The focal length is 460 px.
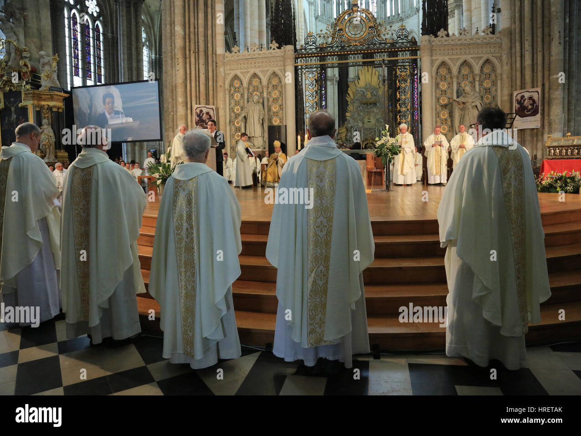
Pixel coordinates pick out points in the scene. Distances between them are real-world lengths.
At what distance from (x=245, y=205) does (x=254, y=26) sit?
14375 mm

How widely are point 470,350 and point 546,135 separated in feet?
38.5

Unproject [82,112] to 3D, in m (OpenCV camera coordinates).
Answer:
(-7.09, -3.58, 15.66)

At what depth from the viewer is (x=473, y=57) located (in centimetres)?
1328

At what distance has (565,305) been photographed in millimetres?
4365

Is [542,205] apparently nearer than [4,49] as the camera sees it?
Yes

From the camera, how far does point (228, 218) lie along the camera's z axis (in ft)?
11.6

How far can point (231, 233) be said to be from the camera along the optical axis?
3534 millimetres

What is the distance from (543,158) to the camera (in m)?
12.9

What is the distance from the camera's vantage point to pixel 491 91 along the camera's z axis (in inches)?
529

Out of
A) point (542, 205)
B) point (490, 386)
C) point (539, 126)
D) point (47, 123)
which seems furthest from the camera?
point (47, 123)

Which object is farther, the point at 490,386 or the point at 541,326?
the point at 541,326

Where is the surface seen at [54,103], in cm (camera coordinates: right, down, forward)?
(-842, -408, 1642)

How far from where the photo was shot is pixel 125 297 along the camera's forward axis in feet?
13.3

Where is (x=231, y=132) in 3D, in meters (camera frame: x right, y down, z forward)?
(-1.86, -2.68, 14.45)

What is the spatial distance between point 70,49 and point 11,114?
23.4 feet

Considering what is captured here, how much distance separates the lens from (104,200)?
3.99m

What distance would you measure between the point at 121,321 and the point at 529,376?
10.8ft

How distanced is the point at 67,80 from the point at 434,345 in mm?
20829

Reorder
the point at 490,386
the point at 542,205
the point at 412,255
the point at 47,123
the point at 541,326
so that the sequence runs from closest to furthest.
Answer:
the point at 490,386, the point at 541,326, the point at 412,255, the point at 542,205, the point at 47,123

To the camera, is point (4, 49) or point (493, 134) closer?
point (493, 134)

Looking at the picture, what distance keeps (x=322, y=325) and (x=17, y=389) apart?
7.38 ft

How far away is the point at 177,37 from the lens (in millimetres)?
13902
